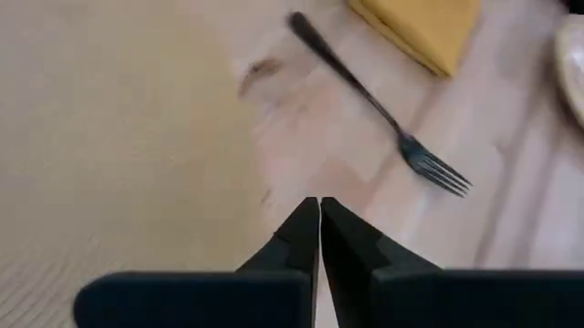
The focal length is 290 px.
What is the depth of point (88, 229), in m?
0.15
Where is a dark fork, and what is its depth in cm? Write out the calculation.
Pixel: (424, 163)
Opposite edges: (288, 22), (461, 196)
Size in pixels = √((461 - 288)² + (196 - 22)²) = 245 px
Actual size ≈ 21.4 cm
Distance from the camera = focal length × actual size / size in pixels = 290 × 21.4 / 245 = 25.3 cm
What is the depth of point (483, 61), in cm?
32.3
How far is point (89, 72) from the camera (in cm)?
17.5
